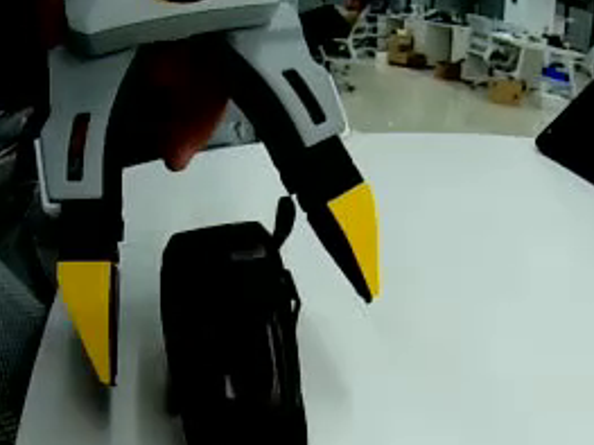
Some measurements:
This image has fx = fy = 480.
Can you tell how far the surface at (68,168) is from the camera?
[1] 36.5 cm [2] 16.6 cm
[2] 16.6 cm
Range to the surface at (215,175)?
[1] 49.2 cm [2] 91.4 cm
[1] 49.2 cm
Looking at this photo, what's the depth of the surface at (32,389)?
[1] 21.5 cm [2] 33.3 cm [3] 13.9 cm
[1] 21.5 cm
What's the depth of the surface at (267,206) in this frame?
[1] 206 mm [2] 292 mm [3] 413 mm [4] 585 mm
[3] 413 mm
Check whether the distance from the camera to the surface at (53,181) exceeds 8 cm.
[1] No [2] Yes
[2] Yes
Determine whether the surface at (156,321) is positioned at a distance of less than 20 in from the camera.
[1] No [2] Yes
[2] Yes
